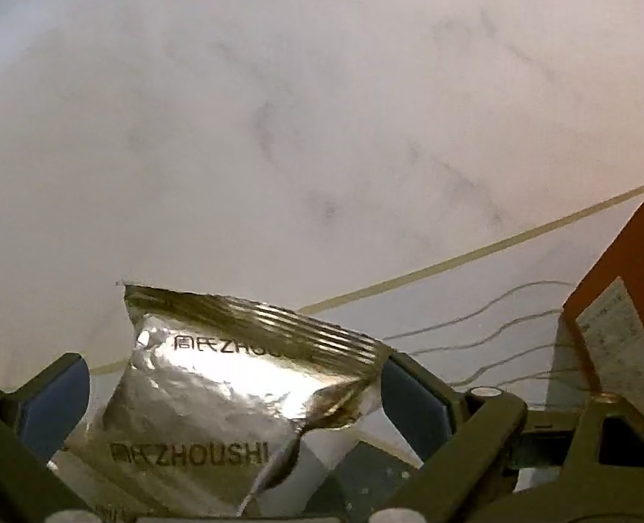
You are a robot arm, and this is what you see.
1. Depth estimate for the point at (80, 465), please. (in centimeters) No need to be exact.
15 cm
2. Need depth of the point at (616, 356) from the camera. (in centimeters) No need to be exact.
18 cm
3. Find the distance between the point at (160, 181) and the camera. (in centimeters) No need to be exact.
24 cm
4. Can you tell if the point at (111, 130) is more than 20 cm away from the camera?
Yep
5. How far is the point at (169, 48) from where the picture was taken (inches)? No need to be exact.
11 in
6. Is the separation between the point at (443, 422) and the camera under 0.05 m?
Nope
